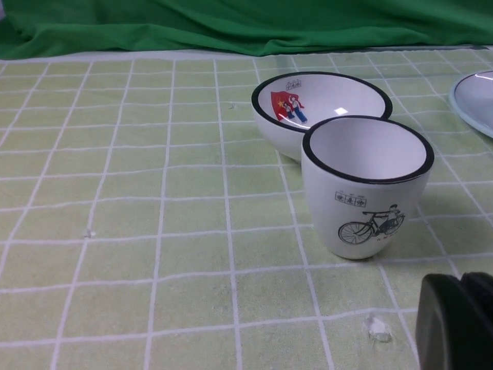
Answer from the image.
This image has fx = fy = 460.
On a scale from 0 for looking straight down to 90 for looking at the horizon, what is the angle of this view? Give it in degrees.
53

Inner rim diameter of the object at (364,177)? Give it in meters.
0.069

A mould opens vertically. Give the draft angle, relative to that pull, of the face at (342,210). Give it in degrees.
7

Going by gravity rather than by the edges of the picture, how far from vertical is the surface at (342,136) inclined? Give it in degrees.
25

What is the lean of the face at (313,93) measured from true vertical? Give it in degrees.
20

